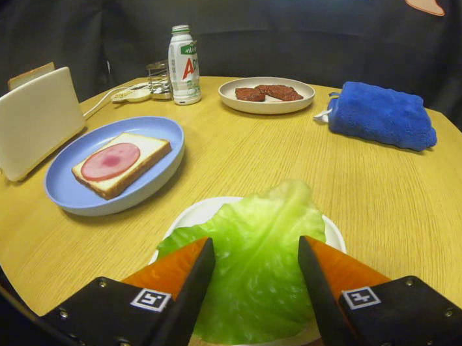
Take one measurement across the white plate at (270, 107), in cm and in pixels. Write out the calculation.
Real size ≈ 21.1 cm
Edge pixels: (219, 95), (314, 95)
Size in pixels = 314 − 219 = 95 px
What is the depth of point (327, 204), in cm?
20.4
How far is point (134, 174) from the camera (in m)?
0.210
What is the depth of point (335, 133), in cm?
32.2
